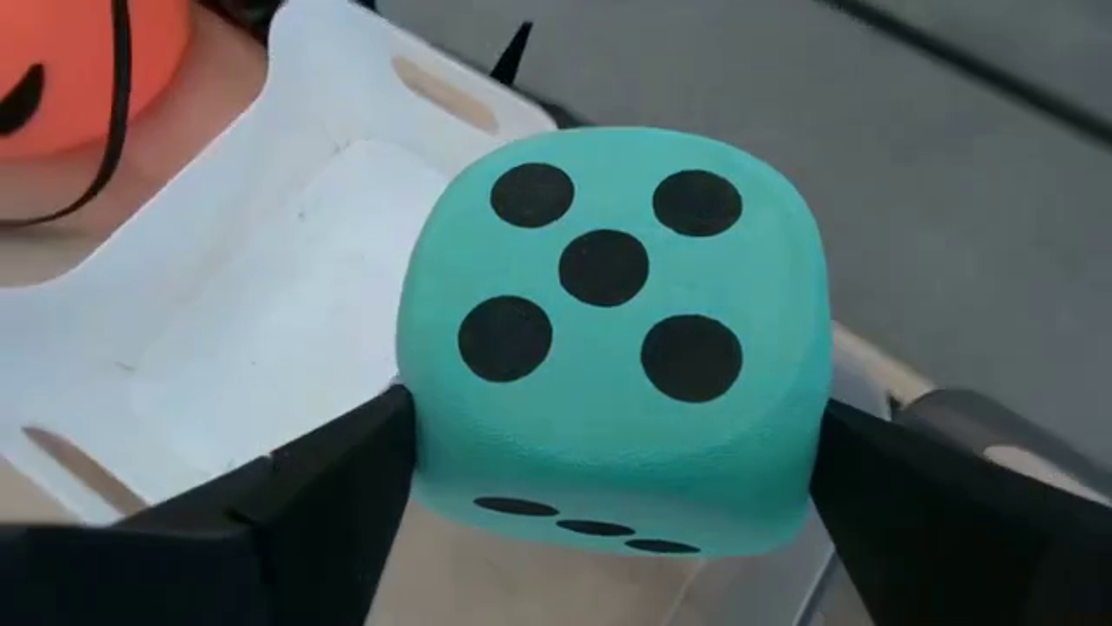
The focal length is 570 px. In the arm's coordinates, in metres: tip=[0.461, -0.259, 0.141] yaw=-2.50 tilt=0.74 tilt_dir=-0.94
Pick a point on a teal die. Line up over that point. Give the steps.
Teal die: pixel (615, 312)
Where the gripper would land: (609, 410)
Offset right in the picture ~ 0.000 m
Offset up in the picture ~ 0.011 m
Picture right, in the arm's axes = (cos(yaw), sin(yaw)) = (cos(-2.50), sin(-2.50)) = (-0.801, -0.598)
Picture up, in the arm's axes = (-sin(yaw), cos(yaw)) = (0.598, -0.801)
Move = offset right * picture right + offset up * picture up = 0.000 * (-0.801, -0.598) + 0.011 * (0.598, -0.801) = (0.007, -0.009) m
New position = tip + move = (0.461, -0.259) + (0.007, -0.009) = (0.468, -0.268) m
Distance to move = sqrt(0.007**2 + (-0.009)**2) = 0.011 m
Lined up to begin with (within 0.02 m)? 0.011 < 0.02, so yes
